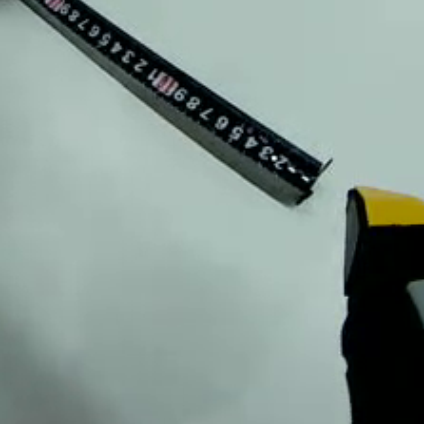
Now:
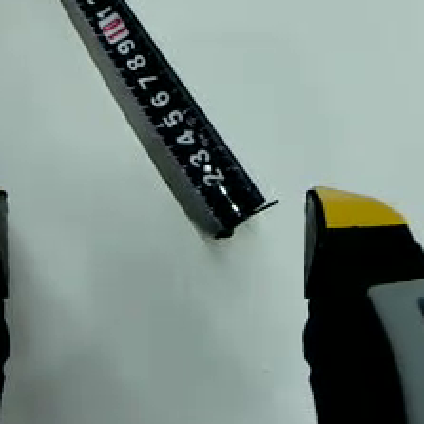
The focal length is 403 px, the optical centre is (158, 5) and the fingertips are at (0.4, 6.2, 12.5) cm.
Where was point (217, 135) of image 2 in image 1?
[272, 132]
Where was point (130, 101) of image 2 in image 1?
[202, 133]
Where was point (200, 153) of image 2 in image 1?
[265, 149]
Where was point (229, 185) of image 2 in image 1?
[294, 163]
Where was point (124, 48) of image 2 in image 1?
[180, 96]
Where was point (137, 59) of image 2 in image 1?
[193, 100]
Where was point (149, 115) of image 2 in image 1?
[220, 137]
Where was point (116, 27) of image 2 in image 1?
[167, 82]
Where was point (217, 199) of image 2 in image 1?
[291, 176]
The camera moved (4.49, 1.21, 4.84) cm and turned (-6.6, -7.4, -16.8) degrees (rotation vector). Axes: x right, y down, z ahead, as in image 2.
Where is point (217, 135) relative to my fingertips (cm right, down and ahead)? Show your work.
In image 1: (272, 132)
Lens distortion: noticeable, but triangulation still works here
Without the rotation = (272, 132) rotated by (6.6, 7.4, 16.8) degrees = (289, 122)
Disparity in x = 289 − 217 = 72 px
Pixels from centre = 289 − 158 = 131 px
Depth = (focal length × move right − pixels from centre × move ahead) / disparity = (403 × 4.49 − 131 × 4.84) / 72 = (1809.47 − 634.04) / 72 = 1175.43 / 72 = 16.3 cm
Right of the camera ≈ 2.5 cm
Down from the camera ≈ 5.5 cm
Offset = (right, down, depth) − fingertips = (2.5, 5.5, 16.3) − (0.4, 6.2, 12.5) = (2.1, -0.7, 3.8) cm
Between the fingers? no
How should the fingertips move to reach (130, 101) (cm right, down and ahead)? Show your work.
In image 1: (202, 133)
Lens distortion: small
Without the rotation = (202, 133) rotated by (6.6, 7.4, 16.8) degrees = (221, 100)
Disparity in x = 221 − 130 = 91 px
Pixels from centre = 221 − 158 = 63 px
Depth = (focal length × move right − pixels from centre × move ahead) / disparity = (403 × 4.49 − 63 × 4.84) / 91 = (1809.47 − 304.92) / 91 = 1504.55 / 91 = 16.5 cm
Right of the camera = (x − centre x) × depth / focal length = (130 − 158) × 16.5 / 403 = -1.1 cm
Down from the camera = (y − centre y) × depth / focal length = (101 − 5) × 16.5 / 403 = 3.9 cm
Offset = (right, down, depth) − fingertips = (-1.1, 3.9, 16.5) − (0.4, 6.2, 12.5) = (-1.5, -2.3, 4.0) cm
Between the fingers? no
